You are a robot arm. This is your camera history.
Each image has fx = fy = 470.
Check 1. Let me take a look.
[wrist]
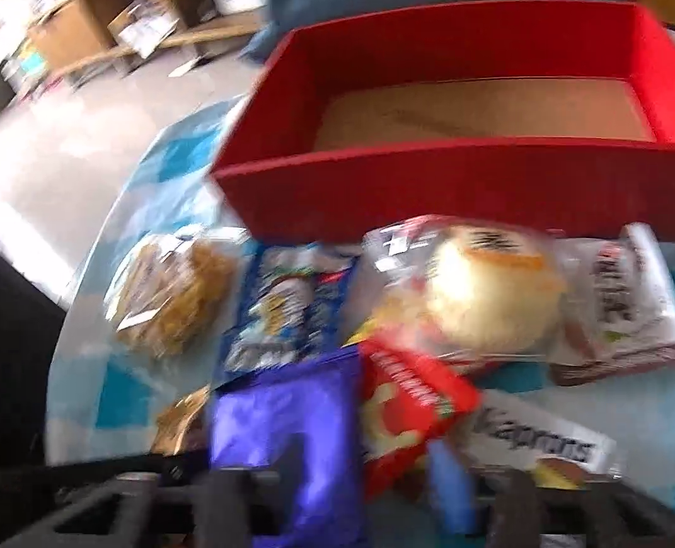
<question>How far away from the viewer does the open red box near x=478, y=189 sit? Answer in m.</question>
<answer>roughly 0.225 metres</answer>
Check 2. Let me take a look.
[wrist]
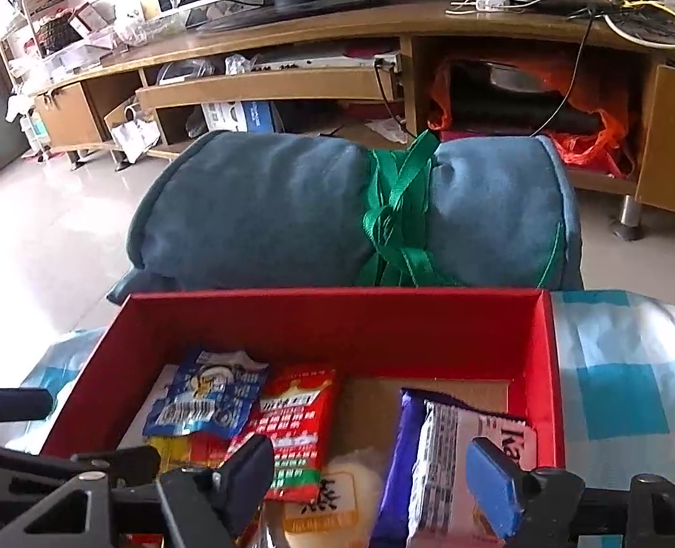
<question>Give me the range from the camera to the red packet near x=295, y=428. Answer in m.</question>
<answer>roughly 0.241 metres</answer>
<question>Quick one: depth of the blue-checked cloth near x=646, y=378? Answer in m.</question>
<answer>roughly 0.249 metres</answer>
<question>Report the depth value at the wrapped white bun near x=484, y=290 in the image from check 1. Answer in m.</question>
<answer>roughly 0.182 metres</answer>
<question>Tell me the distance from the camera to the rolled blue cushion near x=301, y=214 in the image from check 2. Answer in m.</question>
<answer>roughly 0.355 metres</answer>
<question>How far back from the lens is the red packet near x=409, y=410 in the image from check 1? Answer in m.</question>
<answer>roughly 0.180 metres</answer>
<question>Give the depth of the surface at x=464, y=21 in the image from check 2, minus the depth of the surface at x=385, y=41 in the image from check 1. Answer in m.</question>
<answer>0.311 metres</answer>
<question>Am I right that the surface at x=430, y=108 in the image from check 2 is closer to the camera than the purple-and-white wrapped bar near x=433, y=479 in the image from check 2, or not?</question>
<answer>no</answer>
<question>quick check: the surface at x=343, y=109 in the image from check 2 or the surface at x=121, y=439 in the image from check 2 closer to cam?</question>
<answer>the surface at x=121, y=439 in the image from check 2</answer>
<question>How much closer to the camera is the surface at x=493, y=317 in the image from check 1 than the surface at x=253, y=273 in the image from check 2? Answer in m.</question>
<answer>0.159 metres</answer>
